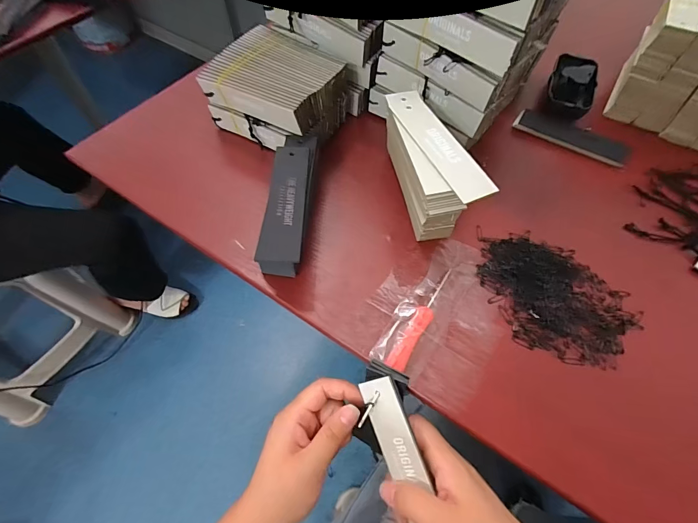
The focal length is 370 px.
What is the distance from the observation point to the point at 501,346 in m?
0.303

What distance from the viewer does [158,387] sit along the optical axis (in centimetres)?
106.9

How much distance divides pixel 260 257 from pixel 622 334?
1.023ft

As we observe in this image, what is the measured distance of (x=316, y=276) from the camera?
344mm

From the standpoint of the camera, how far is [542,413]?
278 mm

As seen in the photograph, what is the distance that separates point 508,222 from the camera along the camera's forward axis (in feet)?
1.222

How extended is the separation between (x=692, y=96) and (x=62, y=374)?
1.364 metres

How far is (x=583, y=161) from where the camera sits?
0.423 meters

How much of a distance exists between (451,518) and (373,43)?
0.419 metres

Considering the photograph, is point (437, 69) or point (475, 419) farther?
point (437, 69)

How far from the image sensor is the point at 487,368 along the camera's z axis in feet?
0.955

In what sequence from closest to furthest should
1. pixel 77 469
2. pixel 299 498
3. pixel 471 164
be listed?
pixel 299 498 < pixel 471 164 < pixel 77 469

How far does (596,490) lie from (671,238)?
0.857ft

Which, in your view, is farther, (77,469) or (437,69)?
(77,469)

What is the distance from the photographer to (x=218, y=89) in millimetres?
380

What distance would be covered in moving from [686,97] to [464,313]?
369 millimetres

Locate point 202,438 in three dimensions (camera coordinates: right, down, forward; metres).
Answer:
(-0.415, 0.502, 1.045)

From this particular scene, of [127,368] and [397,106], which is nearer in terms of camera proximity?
[397,106]

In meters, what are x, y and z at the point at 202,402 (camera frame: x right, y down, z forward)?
(-0.427, 0.411, 1.076)

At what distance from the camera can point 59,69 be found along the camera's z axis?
0.909 meters

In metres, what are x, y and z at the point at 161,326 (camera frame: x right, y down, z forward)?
(-0.564, 0.195, 1.109)

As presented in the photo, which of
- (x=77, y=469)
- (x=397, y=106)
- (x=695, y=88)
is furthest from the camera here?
(x=77, y=469)

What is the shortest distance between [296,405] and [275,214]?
0.159 m
